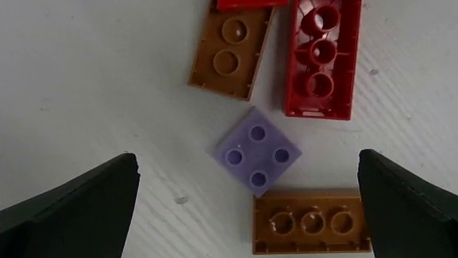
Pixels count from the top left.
### Is the small lilac studded plastic brick @ (256,151) more than 0.02 meters wide, edge to edge?
yes

### Tell me the distance between the small lilac studded plastic brick @ (256,151) and the red lego @ (325,19). A rough figure will do.
about 0.07 meters

### Checking: how far is the small lilac studded plastic brick @ (256,151) from my camera right now? A rough figure will do.
about 0.19 meters

### Estimate depth: the red lego @ (325,19). A rough figure will do.
about 0.19 meters

